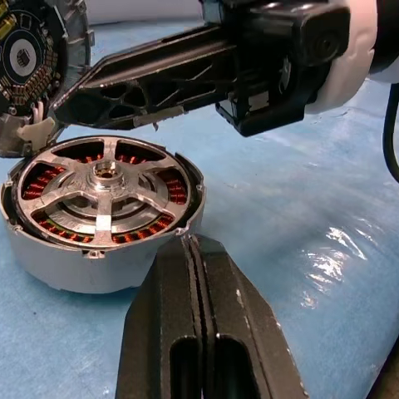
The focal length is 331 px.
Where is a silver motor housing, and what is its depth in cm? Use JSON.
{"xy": [87, 262], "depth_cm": 13.1}
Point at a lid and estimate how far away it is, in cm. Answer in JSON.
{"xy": [3, 70], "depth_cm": 13.8}
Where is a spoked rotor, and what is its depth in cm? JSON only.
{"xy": [103, 187], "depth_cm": 15.1}
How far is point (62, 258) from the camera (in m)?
0.131
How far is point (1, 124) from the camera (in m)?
0.143
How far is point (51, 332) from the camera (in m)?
0.138
